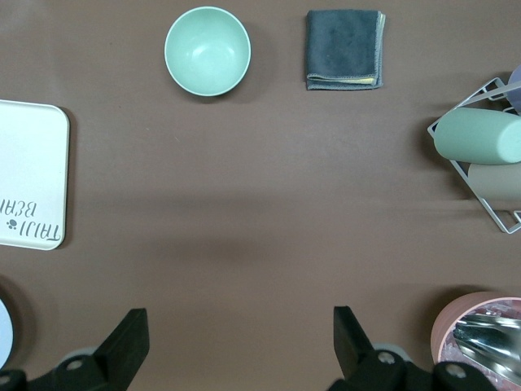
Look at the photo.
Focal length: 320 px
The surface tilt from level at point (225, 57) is 8 degrees.
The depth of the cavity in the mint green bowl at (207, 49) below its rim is 0.041 m.
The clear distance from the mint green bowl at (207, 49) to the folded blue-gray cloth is 0.090 m.
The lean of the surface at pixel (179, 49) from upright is 38 degrees.
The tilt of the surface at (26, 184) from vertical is 90 degrees.
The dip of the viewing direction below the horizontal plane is 83 degrees.
